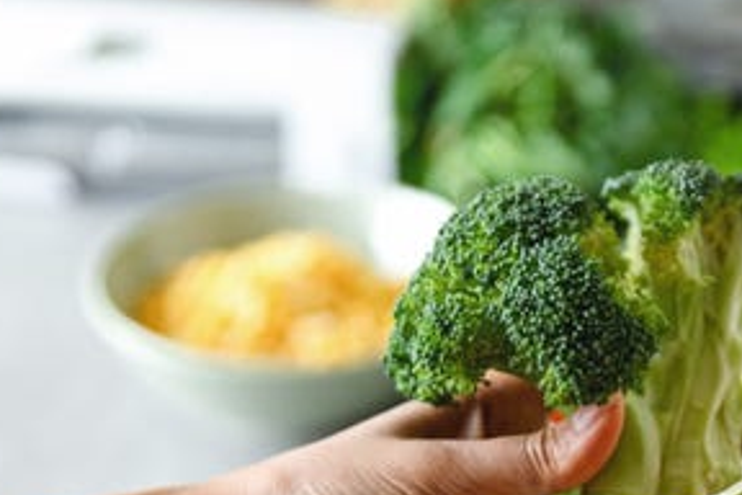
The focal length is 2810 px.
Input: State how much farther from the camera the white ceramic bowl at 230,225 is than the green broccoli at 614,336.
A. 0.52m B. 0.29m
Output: A. 0.52m
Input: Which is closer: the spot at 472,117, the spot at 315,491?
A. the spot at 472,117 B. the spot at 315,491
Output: B. the spot at 315,491
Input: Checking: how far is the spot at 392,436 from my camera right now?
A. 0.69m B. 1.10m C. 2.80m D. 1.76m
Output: B. 1.10m
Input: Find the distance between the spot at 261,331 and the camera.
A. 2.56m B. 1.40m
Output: B. 1.40m
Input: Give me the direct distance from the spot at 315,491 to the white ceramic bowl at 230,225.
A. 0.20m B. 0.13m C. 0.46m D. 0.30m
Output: C. 0.46m
